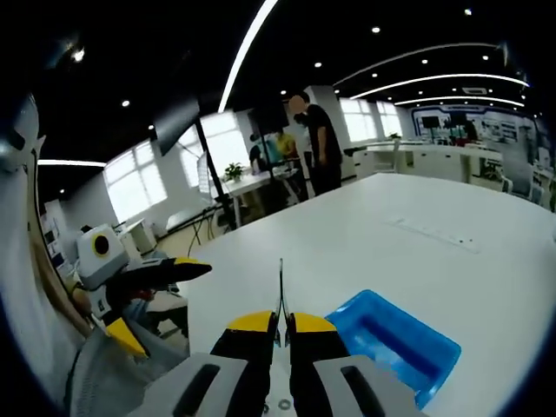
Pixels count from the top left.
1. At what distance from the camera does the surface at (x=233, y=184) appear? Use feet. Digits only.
8.8
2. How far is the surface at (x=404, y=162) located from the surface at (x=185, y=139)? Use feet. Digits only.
15.0
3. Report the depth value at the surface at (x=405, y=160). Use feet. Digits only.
8.3
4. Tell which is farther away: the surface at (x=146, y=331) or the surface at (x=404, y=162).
surface at (x=404, y=162)
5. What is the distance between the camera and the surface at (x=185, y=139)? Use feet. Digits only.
11.6
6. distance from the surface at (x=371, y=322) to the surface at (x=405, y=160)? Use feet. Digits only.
10.9
